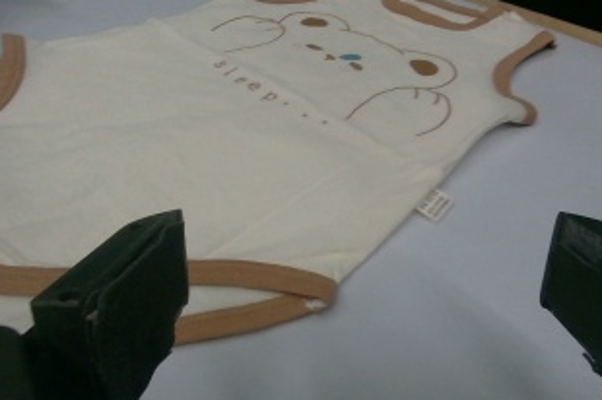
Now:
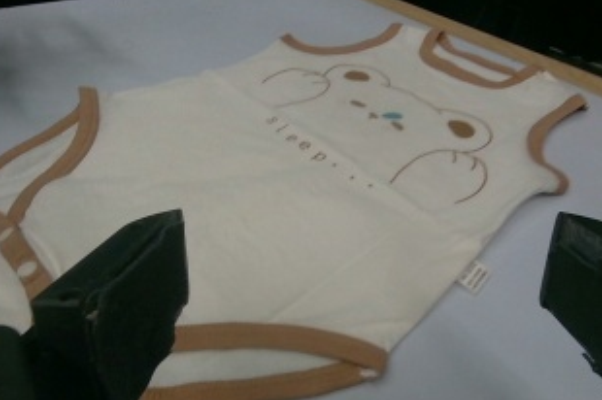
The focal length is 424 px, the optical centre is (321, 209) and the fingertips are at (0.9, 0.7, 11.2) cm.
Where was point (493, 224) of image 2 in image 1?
[456, 154]
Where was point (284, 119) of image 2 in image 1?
[233, 63]
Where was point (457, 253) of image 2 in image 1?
[416, 182]
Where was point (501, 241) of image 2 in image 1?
[465, 170]
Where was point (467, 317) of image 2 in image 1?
[427, 246]
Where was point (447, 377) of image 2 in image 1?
[405, 306]
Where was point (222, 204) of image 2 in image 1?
[158, 144]
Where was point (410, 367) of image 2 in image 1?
[363, 297]
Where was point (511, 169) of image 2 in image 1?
[476, 103]
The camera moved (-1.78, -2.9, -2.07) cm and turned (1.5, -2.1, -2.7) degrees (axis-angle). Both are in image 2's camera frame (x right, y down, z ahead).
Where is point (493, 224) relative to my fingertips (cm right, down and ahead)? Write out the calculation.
Same point in image 1: (456, 154)
Lens distortion: small
Corrected for the turn = (456, 154) rotated by (-1.5, 2.1, 2.7) degrees = (475, 171)
Disparity in y = 171 - 224 = -53 px
Pixels from centre = 171 - 209 = -38 px
Depth = (focal length · move down - pixels from centre · move ahead) / disparity = (424 · (-2.9) - (-38) · (-2.07)) / (-53) = (-1229.6 - 78.66) / (-53) = -1308.26 / (-53) = 24.7 cm
Right of the camera = (x - centre x) · depth / focal length = (493 - 321) · 24.7 / 424 = 10.0 cm
Down from the camera = (y - centre y) · depth / focal length = (224 - 209) · 24.7 / 424 = 0.9 cm
From the fingertips = (right, down, depth) - fingertips = (10.0, 0.9, 24.7) - (0.9, 0.7, 11.2) = (9.1, 0.2, 13.5) cm
Between the fingers? no
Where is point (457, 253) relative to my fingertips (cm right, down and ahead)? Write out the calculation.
Same point in image 1: (416, 182)
Lens distortion: small
Corrected for the turn = (416, 182) rotated by (-1.5, 2.1, 2.7) degrees = (433, 198)
Disparity in y = 198 - 253 = -55 px
Pixels from centre = 198 - 209 = -11 px
Depth = (focal length · move down - pixels from centre · move ahead) / disparity = (424 · (-2.9) - (-11) · (-2.07)) / (-55) = (-1229.6 - 22.77) / (-55) = -1252.37 / (-55) = 22.8 cm
Right of the camera = (x - centre x) · depth / focal length = (457 - 321) · 22.8 / 424 = 7.3 cm
Down from the camera = (y - centre y) · depth / focal length = (253 - 209) · 22.8 / 424 = 2.4 cm
From the fingertips = (right, down, depth) - fingertips = (7.3, 2.4, 22.8) - (0.9, 0.7, 11.2) = (6.4, 1.7, 11.6) cm
Between the fingers? no
